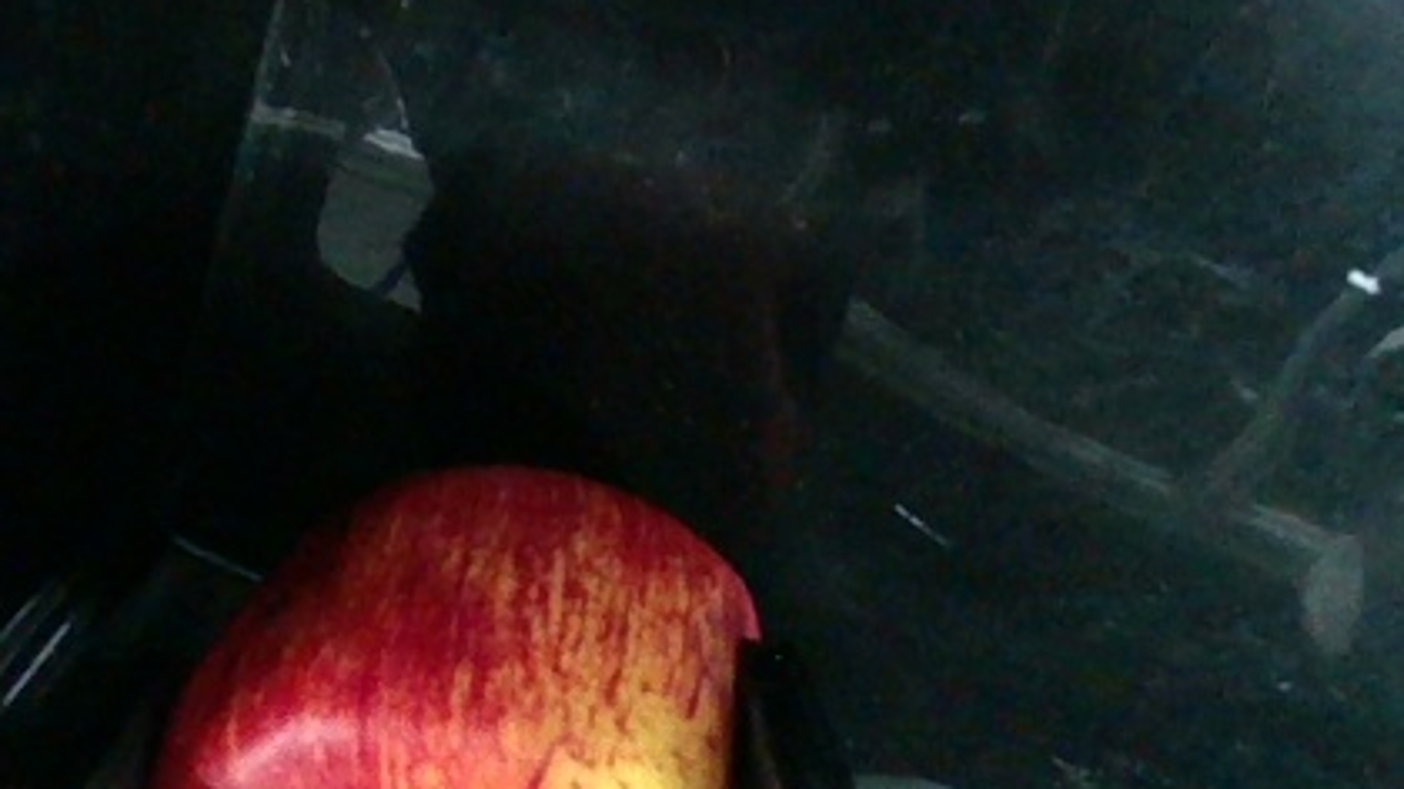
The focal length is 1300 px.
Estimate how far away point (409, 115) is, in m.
0.171
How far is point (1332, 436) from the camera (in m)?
0.164
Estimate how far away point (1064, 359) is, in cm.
16.7
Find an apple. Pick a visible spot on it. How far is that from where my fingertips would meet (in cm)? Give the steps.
Where the fingertips would meet: pixel (464, 701), depth ≈ 16.4 cm
Apple: pixel (456, 737), depth ≈ 11.8 cm
Ahead = object depth - fingertip depth = 11.8 - 16.4 = -4.6 cm
Right of the fingertips ≈ 0.2 cm
Down from the fingertips ≈ -1.4 cm
Distance = √(ahead² + right² + down²) = √((-4.6)² + 0.2² + (-1.4)²) = 4.8 cm
